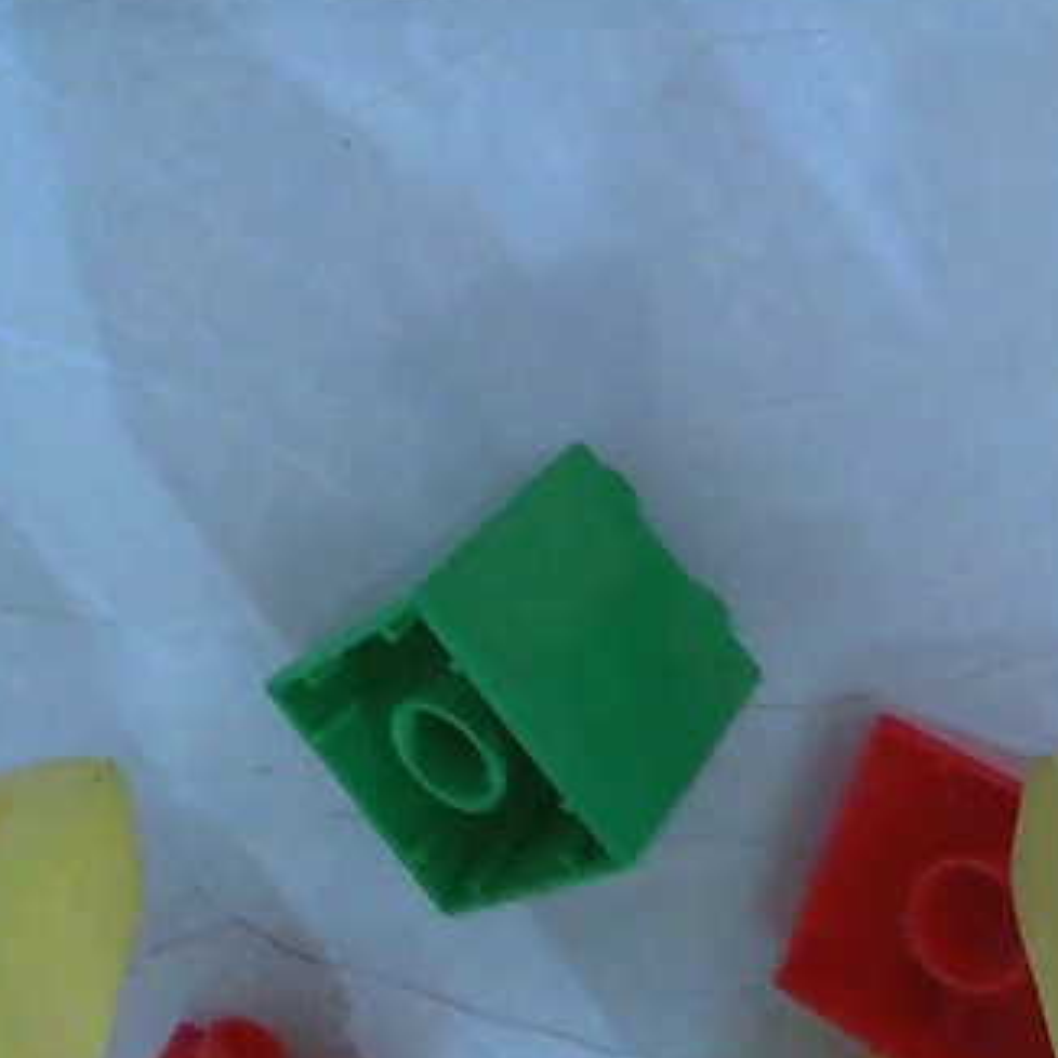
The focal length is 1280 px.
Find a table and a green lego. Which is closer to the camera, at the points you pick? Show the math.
Table: at (910, 212), depth ≈ 14.5 cm
Green lego: at (514, 683), depth ≈ 11.3 cm
Compare the depths: 11.3 < 14.5
Closer to the camera: green lego
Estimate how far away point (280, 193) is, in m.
0.143
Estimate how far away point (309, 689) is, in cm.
13.1
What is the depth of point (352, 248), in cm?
14.3
